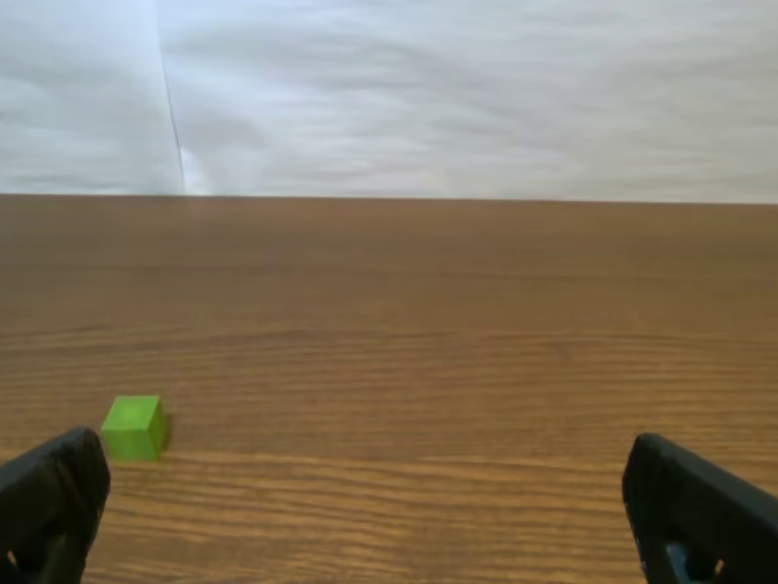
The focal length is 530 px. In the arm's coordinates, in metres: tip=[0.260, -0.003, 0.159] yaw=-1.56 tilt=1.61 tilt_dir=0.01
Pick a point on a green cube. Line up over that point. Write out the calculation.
Green cube: at (135, 425)
Spot straight below the gripper: below the picture
Offset right in the picture ≈ -0.138 m
Offset up in the picture ≈ 0.135 m
Picture right, in the arm's axes = (cos(yaw), sin(yaw)) = (cos(-1.56), sin(-1.56)) = (0.011, -1.000)
Picture up, in the arm's axes = (-sin(yaw), cos(yaw)) = (1.000, 0.011)
Move = offset right * picture right + offset up * picture up = -0.138 * (0.011, -1.000) + 0.135 * (1.000, 0.011) = (0.133, 0.139) m
New position = tip + move = (0.260, -0.003) + (0.133, 0.139) = (0.393, 0.136) m
Distance to move = sqrt(0.133^2 + 0.139^2) = 0.192 m
Lined up before moving (within 0.02 m)? 0.192 >= 0.02, so no
